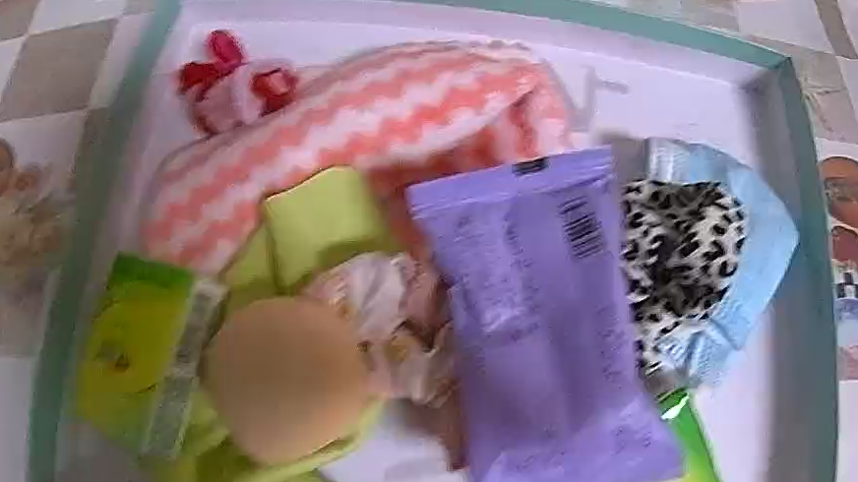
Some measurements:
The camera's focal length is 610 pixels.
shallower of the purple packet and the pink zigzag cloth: The purple packet.
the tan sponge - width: 0.05m.
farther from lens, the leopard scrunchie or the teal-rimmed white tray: The teal-rimmed white tray.
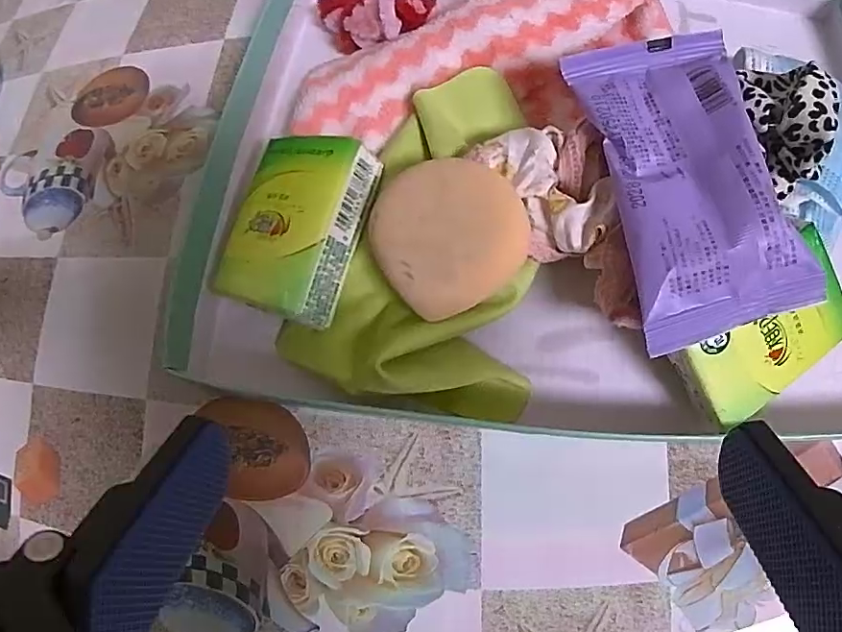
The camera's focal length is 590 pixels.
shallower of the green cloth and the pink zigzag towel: The green cloth.
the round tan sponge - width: 0.05m.
